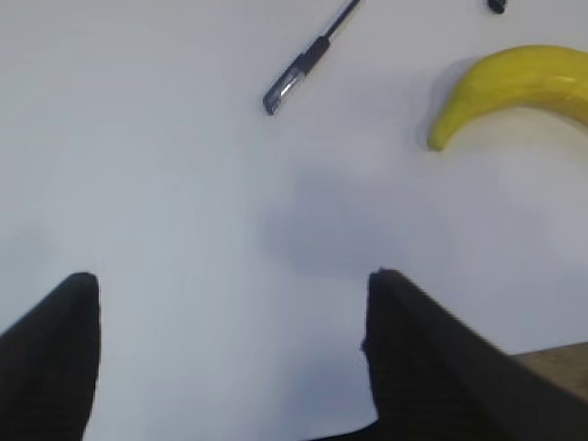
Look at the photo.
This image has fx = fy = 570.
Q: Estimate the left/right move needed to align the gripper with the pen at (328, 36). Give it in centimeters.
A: Right 6.9 cm.
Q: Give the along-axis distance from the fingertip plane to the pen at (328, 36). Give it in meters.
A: About 0.303 m.
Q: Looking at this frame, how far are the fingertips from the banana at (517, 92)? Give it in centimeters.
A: About 31.4 cm.
